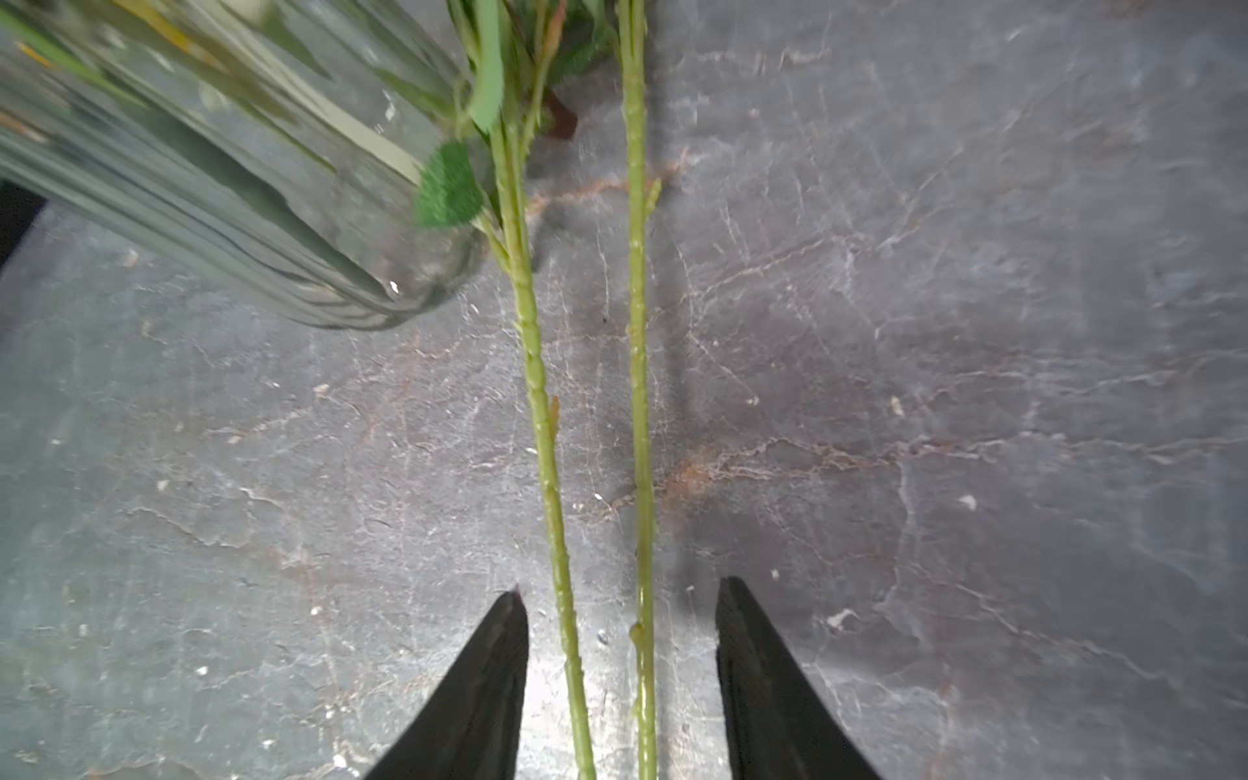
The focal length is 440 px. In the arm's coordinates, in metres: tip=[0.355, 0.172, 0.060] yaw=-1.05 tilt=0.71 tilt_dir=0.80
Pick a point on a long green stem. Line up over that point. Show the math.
Long green stem: at (504, 139)
Going straight down, the gripper lands at: (649, 581)
Error right in the image ≈ -0.036 m
Error up in the image ≈ 0.121 m
Image right, in the arm's axes = (cos(yaw), sin(yaw)) = (cos(-1.05), sin(-1.05)) = (0.498, -0.867)
Image up, in the arm's axes = (-sin(yaw), cos(yaw)) = (0.867, 0.498)
Move = error right · image right + error up · image up = -0.036 · (0.498, -0.867) + 0.121 · (0.867, 0.498) = (0.087, 0.091) m
Target = tip + move = (0.355, 0.172) + (0.087, 0.091) = (0.442, 0.263) m
Distance to move = √(0.087² + 0.091²) = 0.126 m
Lined up before moving (within 0.02 m)? 0.126 ≥ 0.02, so no
